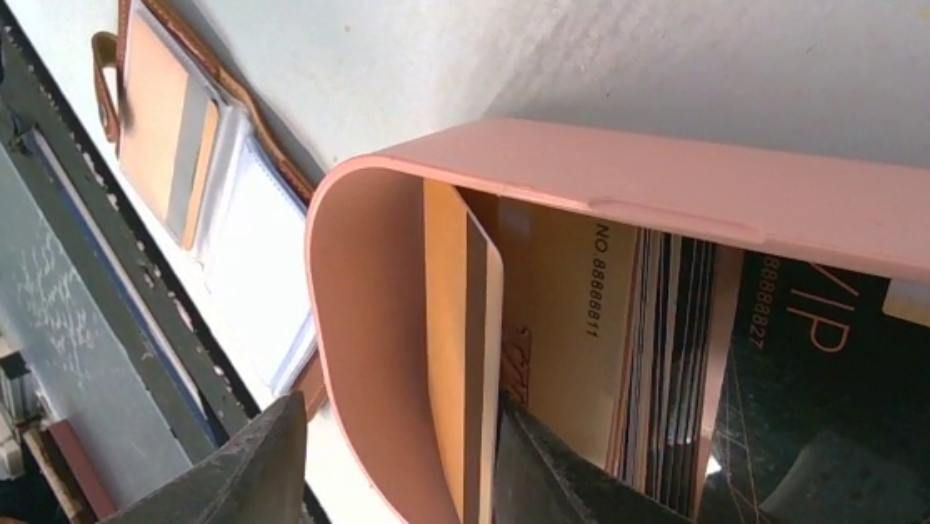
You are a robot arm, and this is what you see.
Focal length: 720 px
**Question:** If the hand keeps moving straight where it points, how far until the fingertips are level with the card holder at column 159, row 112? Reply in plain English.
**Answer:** 15.9 cm or so.

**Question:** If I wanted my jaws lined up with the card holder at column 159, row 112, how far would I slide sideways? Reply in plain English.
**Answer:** It comes to 9.3 cm to the left.

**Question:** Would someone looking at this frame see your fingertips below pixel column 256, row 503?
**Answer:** No.

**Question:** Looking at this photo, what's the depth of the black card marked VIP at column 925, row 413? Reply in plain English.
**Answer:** Maybe 11.1 cm.

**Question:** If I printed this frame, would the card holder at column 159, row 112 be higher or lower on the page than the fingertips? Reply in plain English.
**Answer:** In the frame, the card holder at column 159, row 112 appears higher than the fingertips.

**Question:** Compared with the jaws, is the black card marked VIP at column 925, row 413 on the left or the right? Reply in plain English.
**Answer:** Easy: right.

